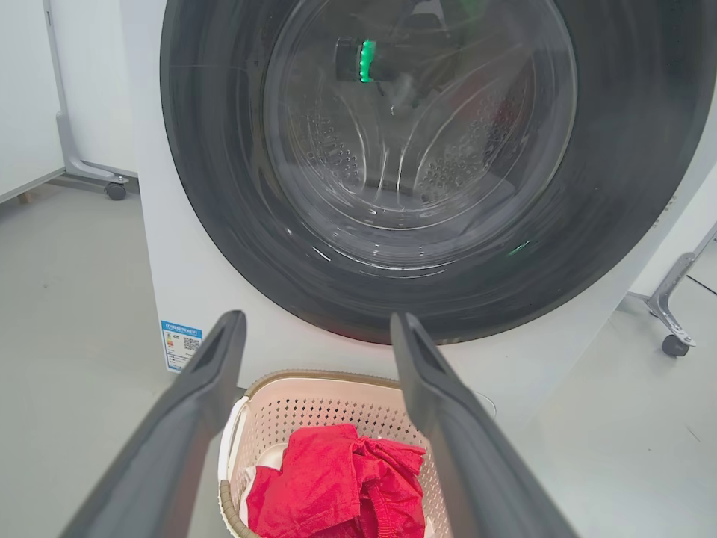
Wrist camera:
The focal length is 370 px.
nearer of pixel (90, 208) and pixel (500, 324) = Pixel (500, 324).
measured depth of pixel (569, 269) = 37cm.
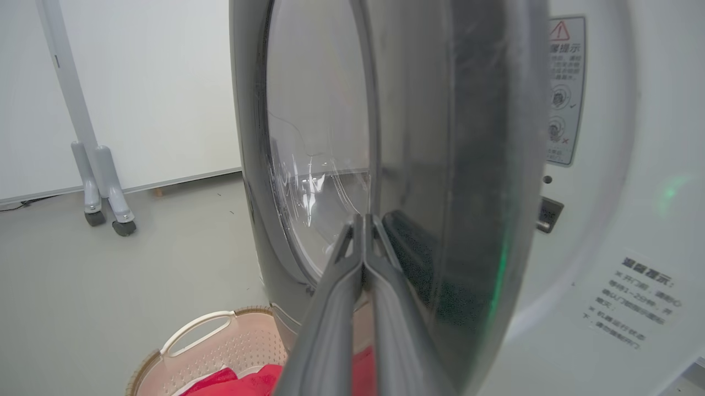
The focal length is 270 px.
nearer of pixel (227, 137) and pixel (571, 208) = Pixel (571, 208).
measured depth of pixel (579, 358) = 15cm.
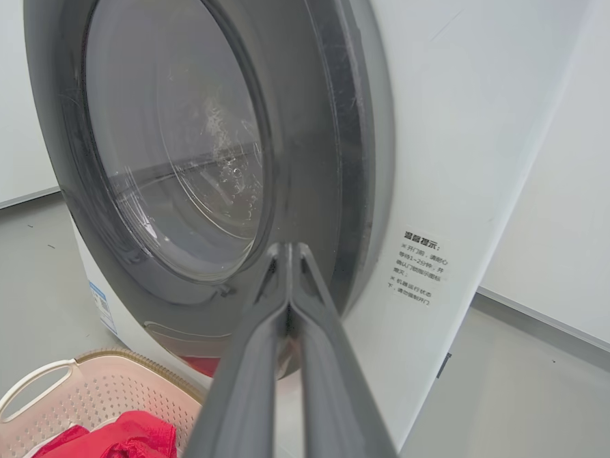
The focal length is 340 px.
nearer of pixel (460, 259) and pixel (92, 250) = Pixel (460, 259).
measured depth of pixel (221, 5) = 19cm.
